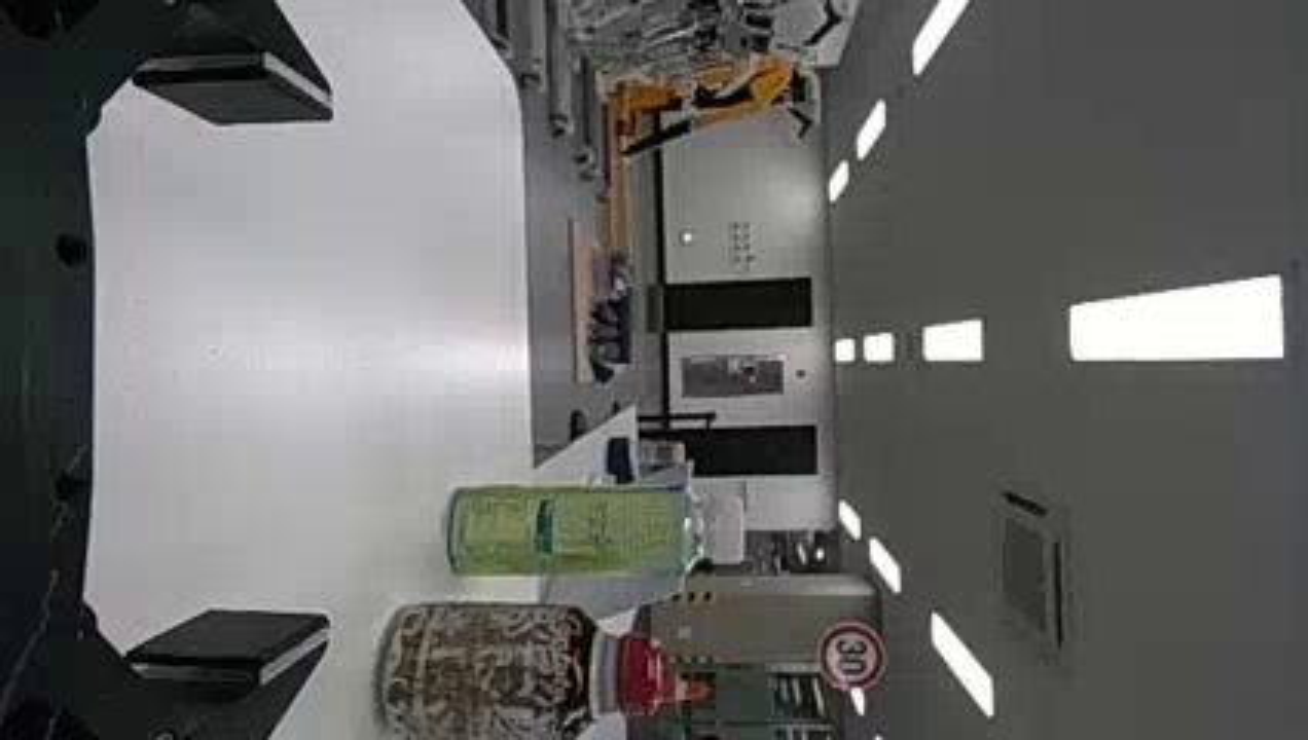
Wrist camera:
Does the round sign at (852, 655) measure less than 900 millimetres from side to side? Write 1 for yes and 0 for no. 1
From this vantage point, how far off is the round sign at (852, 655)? 182.8 inches
